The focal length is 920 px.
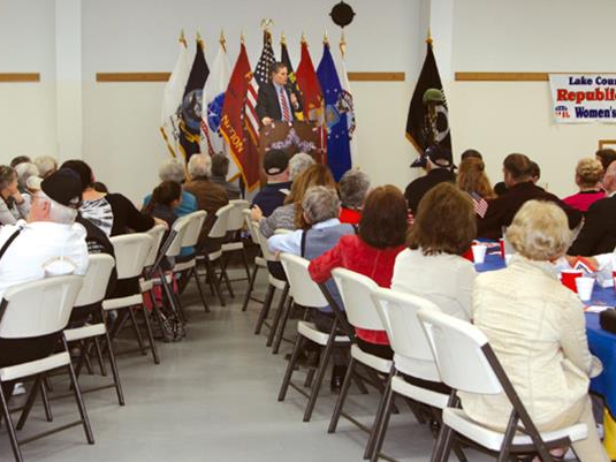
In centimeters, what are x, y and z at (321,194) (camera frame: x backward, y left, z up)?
(-493, -7, 20)

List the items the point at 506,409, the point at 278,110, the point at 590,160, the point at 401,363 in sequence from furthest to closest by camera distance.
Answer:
the point at 278,110, the point at 590,160, the point at 401,363, the point at 506,409

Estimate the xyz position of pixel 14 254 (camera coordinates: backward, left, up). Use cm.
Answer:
(-401, 130, -10)

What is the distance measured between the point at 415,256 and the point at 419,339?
1.79 feet

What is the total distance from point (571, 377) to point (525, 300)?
0.97ft

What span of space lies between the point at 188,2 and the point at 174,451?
671 centimetres

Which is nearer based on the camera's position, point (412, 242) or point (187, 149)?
point (412, 242)

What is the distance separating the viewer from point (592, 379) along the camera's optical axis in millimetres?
3274

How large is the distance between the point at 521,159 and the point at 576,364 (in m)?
3.22

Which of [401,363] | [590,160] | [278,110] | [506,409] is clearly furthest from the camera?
[278,110]

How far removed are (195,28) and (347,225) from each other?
5.55 meters

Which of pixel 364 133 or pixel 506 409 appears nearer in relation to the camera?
pixel 506 409

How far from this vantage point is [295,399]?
4953 millimetres

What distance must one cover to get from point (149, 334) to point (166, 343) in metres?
0.61

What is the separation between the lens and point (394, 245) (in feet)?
13.8

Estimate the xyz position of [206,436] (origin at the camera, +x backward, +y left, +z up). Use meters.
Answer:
(-4.32, 0.48, -0.97)

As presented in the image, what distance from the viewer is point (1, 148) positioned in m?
9.65

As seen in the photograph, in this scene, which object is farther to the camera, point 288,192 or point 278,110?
point 278,110

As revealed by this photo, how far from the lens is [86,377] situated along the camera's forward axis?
5426mm

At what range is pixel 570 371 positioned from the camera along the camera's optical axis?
2.95 meters

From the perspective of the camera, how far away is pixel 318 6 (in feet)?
33.0

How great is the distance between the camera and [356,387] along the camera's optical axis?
5.13 m

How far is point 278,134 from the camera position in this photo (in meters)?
9.13
